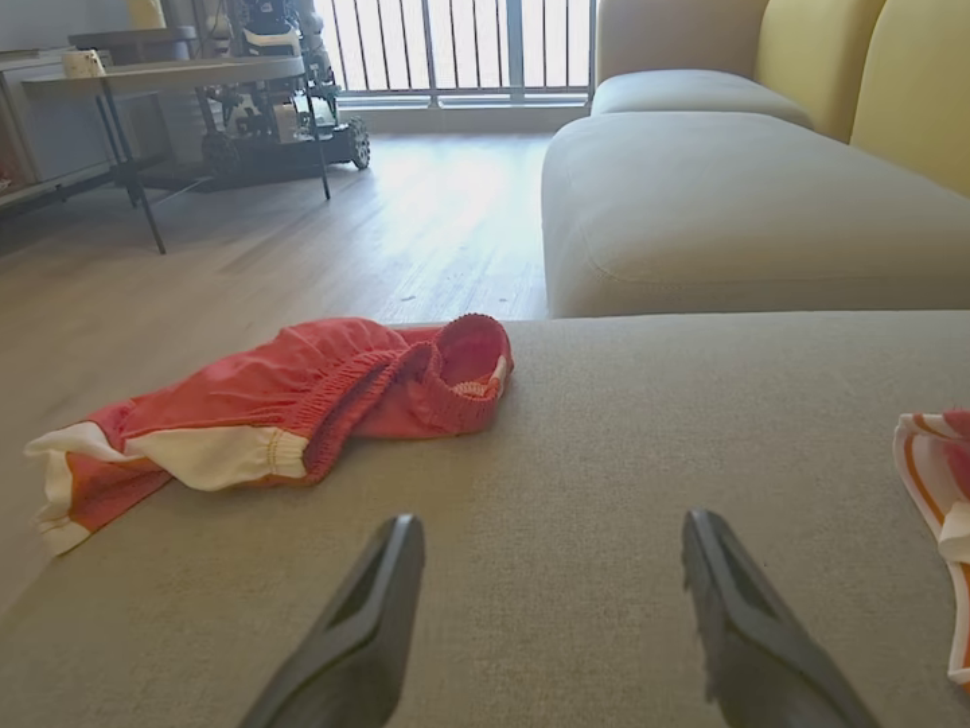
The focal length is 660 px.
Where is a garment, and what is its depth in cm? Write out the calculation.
Position in the image: (253, 423)
Edge pixels: (46, 488), (508, 339)
Span in pixels = √((508 - 46)² + (488 - 339)²) = 485 px
Real span ≈ 25.1 cm
Distance from the camera = focal length × real span / span in pixels = 660 × 25.1 / 485 = 34.2 cm
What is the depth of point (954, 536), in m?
0.249
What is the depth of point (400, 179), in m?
2.648
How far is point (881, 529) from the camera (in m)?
0.271
